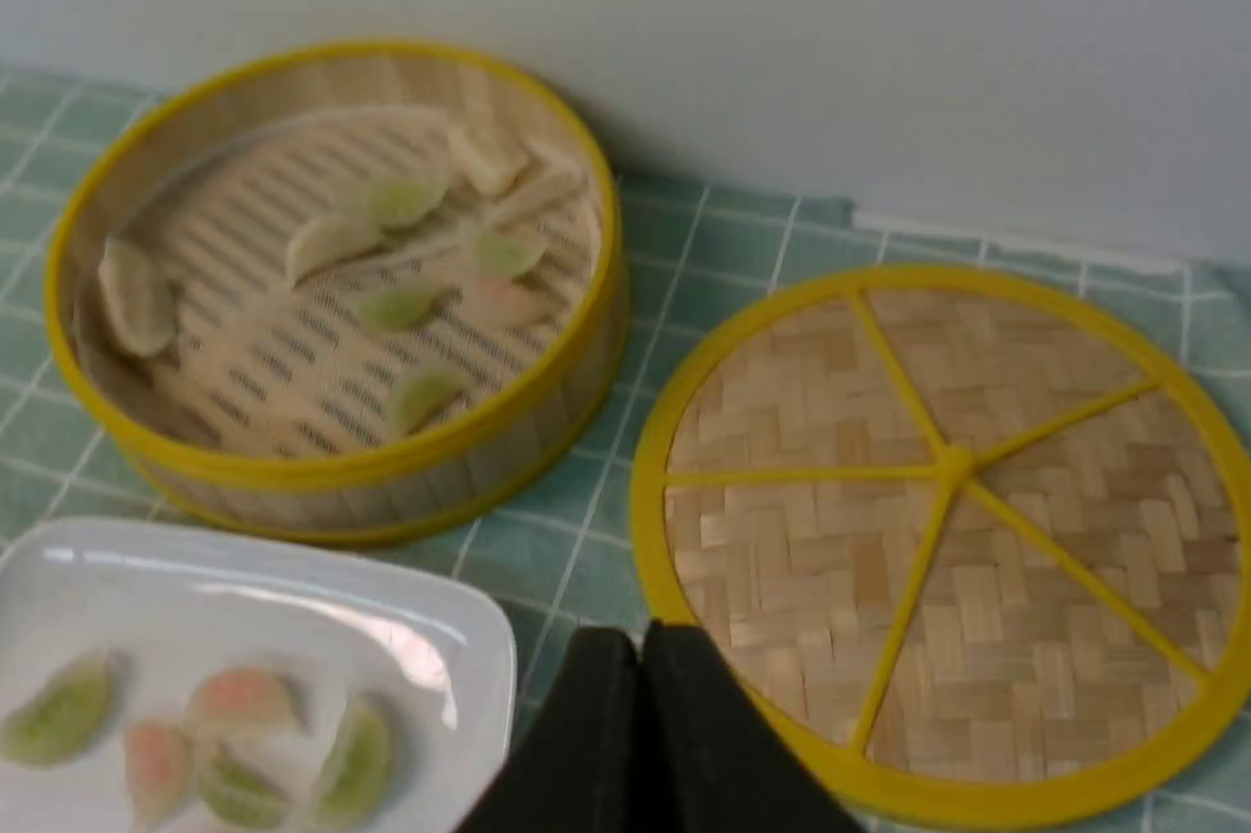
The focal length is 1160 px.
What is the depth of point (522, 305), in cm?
54.2
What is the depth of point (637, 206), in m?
0.618
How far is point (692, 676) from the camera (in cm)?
10.2
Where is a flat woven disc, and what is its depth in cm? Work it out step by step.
Location: (779, 417)
Endpoints: (740, 313), (1191, 764)
Apparent size = √((1191 - 740)² + (764 - 313)²) = 638 px
True size ≈ 26.2 cm
Distance = focal length · true size / apparent size = 1160 · 26.2 / 638 = 47.6 cm
